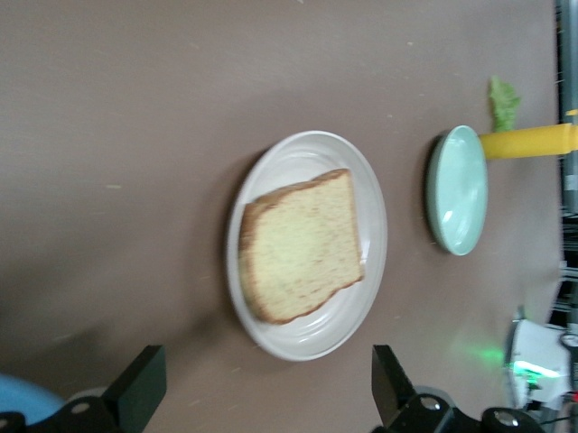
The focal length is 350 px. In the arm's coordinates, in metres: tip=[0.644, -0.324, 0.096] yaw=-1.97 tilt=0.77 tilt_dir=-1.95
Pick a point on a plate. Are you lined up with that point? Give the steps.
Plate: at (305, 155)
Spot straight below the gripper: (168, 302)
Offset right in the image ≈ 0.129 m
Offset up in the image ≈ 0.108 m
Image right, in the arm's axes = (cos(yaw), sin(yaw)) = (cos(-1.97), sin(-1.97)) = (-0.389, -0.921)
Image up, in the arm's axes = (-sin(yaw), cos(yaw)) = (0.921, -0.389)
Move = offset right × image right + offset up × image up = 0.129 × (-0.389, -0.921) + 0.108 × (0.921, -0.389) = (0.049, -0.161) m
Target = tip + move = (0.644, -0.324) + (0.049, -0.161) = (0.693, -0.485) m
Length of the move = √(0.049² + (-0.161)²) = 0.168 m
Lined up (within 0.02 m)? 0.168 ≥ 0.02, so no
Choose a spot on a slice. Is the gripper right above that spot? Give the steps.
Slice: at (300, 253)
Spot straight below the gripper: (168, 302)
Offset right in the image ≈ 0.108 m
Offset up in the image ≈ 0.023 m
Image right, in the arm's axes = (cos(yaw), sin(yaw)) = (cos(-1.97), sin(-1.97)) = (-0.389, -0.921)
Image up, in the arm's axes = (-sin(yaw), cos(yaw)) = (0.921, -0.389)
Move = offset right × image right + offset up × image up = 0.108 × (-0.389, -0.921) + 0.023 × (0.921, -0.389) = (-0.021, -0.108) m
Target = tip + move = (0.644, -0.324) + (-0.021, -0.108) = (0.623, -0.432) m
Length of the move = √((-0.021)² + (-0.108)²) = 0.110 m
Lined up (within 0.02 m)? 0.110 ≥ 0.02, so no
